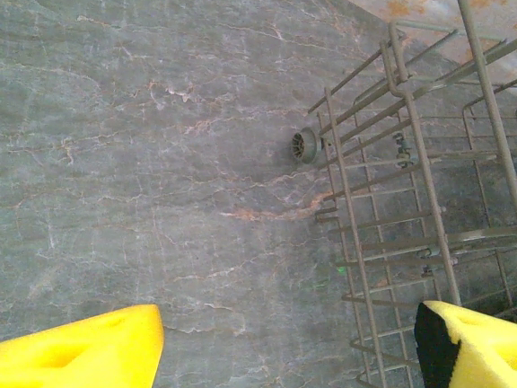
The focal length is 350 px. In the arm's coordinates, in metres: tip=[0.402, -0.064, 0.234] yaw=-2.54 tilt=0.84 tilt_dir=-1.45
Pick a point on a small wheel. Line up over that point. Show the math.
Small wheel: at (305, 145)
Where the gripper would land: (166, 300)
Error right in the image ≈ 0.110 m
Error up in the image ≈ 0.138 m
Image right, in the arm's axes = (cos(yaw), sin(yaw)) = (cos(-2.54), sin(-2.54)) = (-0.824, -0.566)
Image up, in the arm's axes = (-sin(yaw), cos(yaw)) = (0.566, -0.824)
Move = error right × image right + error up × image up = 0.110 × (-0.824, -0.566) + 0.138 × (0.566, -0.824) = (-0.013, -0.176) m
Goal = tip + move = (0.402, -0.064) + (-0.013, -0.176) = (0.389, -0.240) m
Length of the move = √((-0.013)² + (-0.176)²) = 0.176 m
Already lined up (within 0.02 m)? 0.176 ≥ 0.02, so no
